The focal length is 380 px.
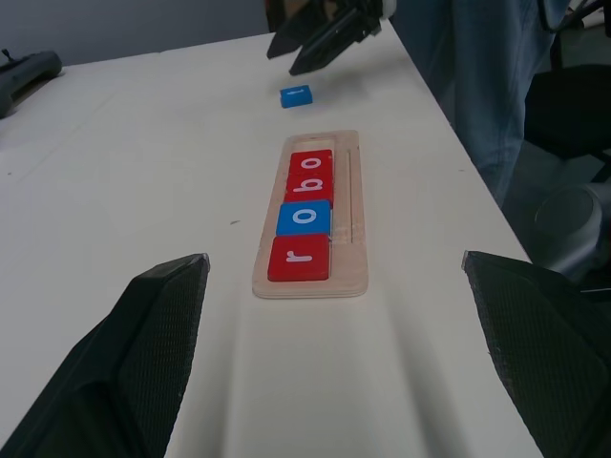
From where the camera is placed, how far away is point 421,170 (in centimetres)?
25.9

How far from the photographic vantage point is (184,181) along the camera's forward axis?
11.52 inches

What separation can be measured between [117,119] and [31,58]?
27.4cm

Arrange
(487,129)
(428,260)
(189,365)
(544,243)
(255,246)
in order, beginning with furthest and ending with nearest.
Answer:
(487,129) > (544,243) > (255,246) > (428,260) > (189,365)

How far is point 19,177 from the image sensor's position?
34.2cm

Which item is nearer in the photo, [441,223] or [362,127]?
[441,223]

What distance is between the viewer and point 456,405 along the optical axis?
0.141 meters

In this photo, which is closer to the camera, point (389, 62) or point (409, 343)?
point (409, 343)

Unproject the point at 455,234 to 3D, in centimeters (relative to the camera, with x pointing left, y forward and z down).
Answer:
(-8.4, 20.9, 0.2)

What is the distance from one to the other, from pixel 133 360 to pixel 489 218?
206mm

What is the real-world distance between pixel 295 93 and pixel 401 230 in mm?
207

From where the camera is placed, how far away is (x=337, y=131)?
12.36 inches

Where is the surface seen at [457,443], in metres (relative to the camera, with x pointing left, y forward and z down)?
(-0.054, 0.131, 0.075)

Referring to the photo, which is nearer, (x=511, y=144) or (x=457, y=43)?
(x=457, y=43)

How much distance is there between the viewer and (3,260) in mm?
250

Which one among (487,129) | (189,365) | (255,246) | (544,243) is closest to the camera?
(189,365)

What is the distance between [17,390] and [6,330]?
1.80 inches

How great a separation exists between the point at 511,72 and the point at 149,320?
0.799 meters

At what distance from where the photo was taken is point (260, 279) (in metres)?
0.198

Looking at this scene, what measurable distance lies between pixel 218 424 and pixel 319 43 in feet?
1.002

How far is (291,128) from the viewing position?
13.21 inches

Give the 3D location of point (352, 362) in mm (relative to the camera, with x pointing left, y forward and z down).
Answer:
(-20, 160, 56)

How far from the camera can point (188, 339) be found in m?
0.087
